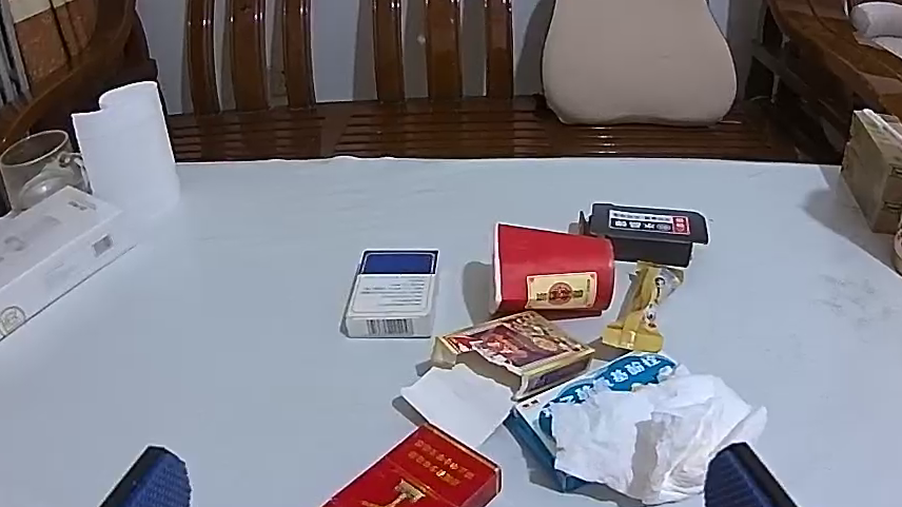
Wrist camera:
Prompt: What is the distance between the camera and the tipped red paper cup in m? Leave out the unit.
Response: 0.440

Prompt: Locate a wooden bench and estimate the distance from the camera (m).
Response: (451,22), 1.391 m

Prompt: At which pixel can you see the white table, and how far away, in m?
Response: (134,383), 0.431 m

